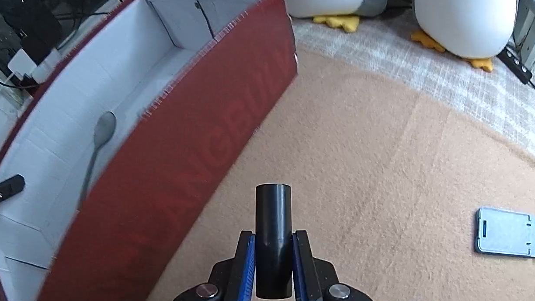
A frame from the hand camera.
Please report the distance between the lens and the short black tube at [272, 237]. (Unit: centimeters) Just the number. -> 11.0
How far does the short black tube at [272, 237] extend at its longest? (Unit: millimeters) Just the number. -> 50
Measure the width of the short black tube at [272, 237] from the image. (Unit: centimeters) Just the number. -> 1.5
